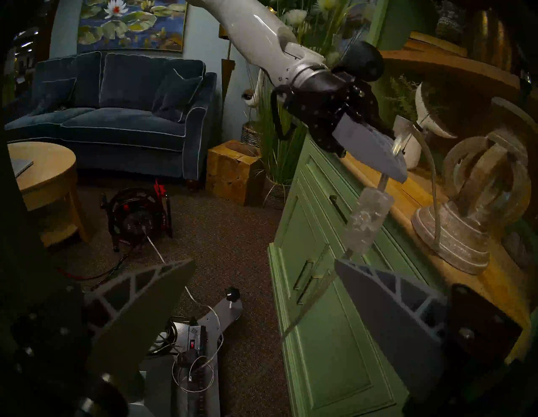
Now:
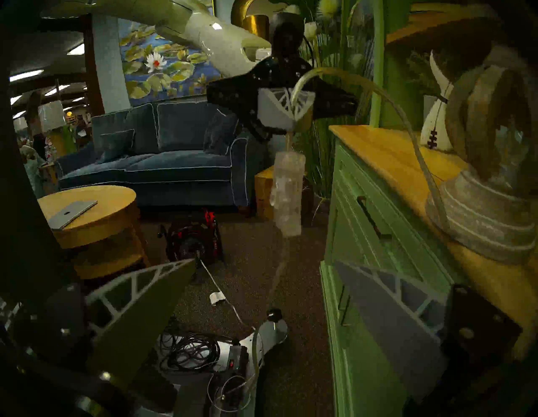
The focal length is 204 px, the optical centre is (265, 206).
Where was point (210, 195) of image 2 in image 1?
[156, 164]
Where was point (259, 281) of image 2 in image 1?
[210, 259]
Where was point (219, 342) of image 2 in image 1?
[175, 323]
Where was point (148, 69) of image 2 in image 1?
[106, 15]
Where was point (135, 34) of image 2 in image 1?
out of view
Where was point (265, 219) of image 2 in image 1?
[213, 195]
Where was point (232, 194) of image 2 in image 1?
[182, 166]
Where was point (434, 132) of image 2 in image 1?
[402, 152]
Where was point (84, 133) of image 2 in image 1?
[23, 79]
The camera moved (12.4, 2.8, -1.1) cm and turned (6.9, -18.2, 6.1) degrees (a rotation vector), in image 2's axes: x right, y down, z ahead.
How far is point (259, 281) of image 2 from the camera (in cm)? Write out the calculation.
Match in image 1: (210, 259)
Lens distortion: small
With the camera's turn undone = (210, 259) rotated by (-6.9, 18.2, -6.1) degrees = (282, 287)
Shift in x = 282 - 259 = 23 px
Pixels from centre = 282 - 265 = 17 px
Depth = (focal length * move right - pixels from centre * move ahead) / shift = (204 * 12.4 - 17 * (-1.1)) / 23 = (2529.6 - (-18.7)) / 23 = 2548.3 / 23 = 110.8 cm
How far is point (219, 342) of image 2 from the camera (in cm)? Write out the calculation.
Match in image 1: (175, 323)
Lens distortion: too large to triangulate
Depth by eye: about 74.6 cm
